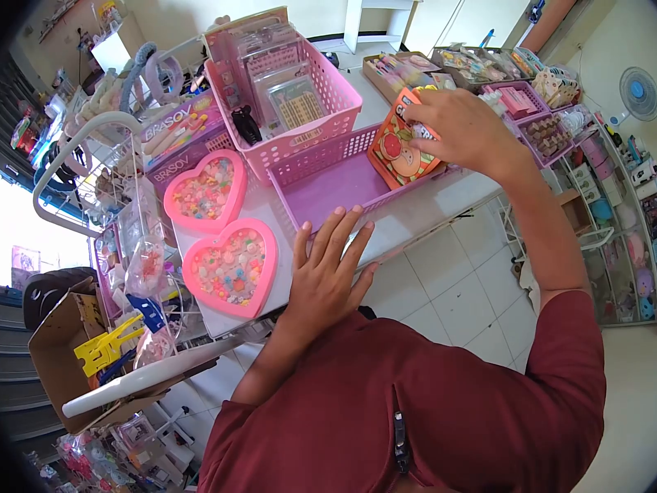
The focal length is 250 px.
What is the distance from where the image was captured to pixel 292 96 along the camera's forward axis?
36.6 centimetres

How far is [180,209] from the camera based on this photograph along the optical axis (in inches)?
14.23

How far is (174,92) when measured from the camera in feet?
1.395

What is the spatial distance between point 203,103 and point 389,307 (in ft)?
4.349

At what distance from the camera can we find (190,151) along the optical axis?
1.119 ft

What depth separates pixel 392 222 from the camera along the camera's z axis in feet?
1.299

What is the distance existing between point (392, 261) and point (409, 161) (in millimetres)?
1119

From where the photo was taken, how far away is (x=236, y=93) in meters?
0.401

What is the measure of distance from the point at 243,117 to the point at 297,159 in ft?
0.469

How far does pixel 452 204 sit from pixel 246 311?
0.376 m

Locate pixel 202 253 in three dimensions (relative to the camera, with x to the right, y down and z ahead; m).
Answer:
(-0.189, 0.011, 0.347)

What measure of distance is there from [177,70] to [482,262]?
1.853 metres

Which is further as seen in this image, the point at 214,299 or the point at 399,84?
the point at 399,84

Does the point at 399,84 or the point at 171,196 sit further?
the point at 399,84

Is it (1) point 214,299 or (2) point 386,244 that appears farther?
(2) point 386,244

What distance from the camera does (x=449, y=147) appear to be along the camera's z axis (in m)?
0.246

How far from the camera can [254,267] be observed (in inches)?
13.93

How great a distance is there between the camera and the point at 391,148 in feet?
1.177

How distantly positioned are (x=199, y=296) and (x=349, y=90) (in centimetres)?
36.2

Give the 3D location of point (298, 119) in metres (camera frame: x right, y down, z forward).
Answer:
(-0.052, -0.209, 0.379)

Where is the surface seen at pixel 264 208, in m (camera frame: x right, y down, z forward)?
(-0.103, -0.060, 0.397)
